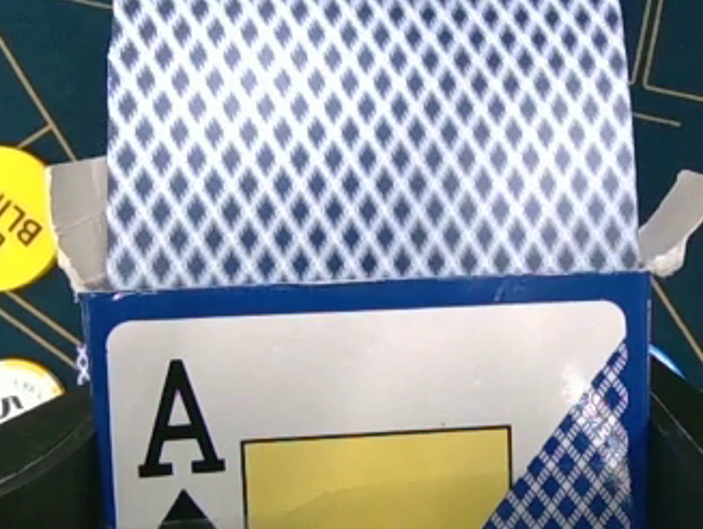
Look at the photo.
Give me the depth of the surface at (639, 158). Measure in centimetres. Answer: 28.0 centimetres.
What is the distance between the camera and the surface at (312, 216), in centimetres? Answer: 9.9 centimetres.
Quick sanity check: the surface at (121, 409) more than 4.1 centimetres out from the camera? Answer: Yep.
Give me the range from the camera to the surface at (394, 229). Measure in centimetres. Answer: 9.9 centimetres.
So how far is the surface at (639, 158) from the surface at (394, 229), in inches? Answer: 8.1 inches.
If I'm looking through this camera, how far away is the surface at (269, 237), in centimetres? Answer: 9.9 centimetres.
